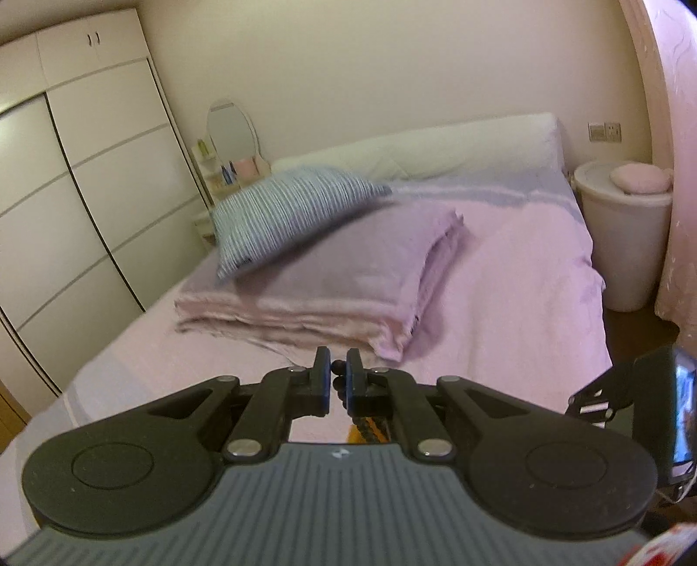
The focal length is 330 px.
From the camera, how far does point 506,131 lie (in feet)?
3.50

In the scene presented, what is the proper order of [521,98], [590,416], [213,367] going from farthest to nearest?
1. [521,98]
2. [213,367]
3. [590,416]

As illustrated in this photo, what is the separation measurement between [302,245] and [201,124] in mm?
1645

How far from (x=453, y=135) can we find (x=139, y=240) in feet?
6.31

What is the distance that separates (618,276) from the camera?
3.042 feet

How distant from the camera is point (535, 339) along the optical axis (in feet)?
1.59

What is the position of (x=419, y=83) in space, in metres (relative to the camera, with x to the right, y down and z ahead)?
(0.348, -0.855, 1.201)

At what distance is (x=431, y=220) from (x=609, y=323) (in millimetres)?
1069

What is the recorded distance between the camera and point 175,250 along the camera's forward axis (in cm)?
205.7

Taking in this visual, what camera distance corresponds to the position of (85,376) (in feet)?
2.79

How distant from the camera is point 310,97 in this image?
56.29 inches

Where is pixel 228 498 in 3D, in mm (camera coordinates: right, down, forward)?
(-20, 38, 45)

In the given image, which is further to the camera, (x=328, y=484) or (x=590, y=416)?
(x=590, y=416)

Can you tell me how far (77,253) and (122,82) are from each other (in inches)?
45.09

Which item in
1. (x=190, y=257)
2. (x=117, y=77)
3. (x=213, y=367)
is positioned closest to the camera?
(x=213, y=367)

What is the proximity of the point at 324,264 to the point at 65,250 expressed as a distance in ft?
5.76

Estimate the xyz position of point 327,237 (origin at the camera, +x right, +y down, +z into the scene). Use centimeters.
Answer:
(-2.7, -8.8, 68.2)

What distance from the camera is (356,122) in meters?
1.43

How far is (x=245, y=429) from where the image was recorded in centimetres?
6.6

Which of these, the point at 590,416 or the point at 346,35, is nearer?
the point at 590,416

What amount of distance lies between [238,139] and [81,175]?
1018 mm

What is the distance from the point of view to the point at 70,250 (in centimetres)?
140.6

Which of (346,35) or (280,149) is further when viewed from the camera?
(280,149)
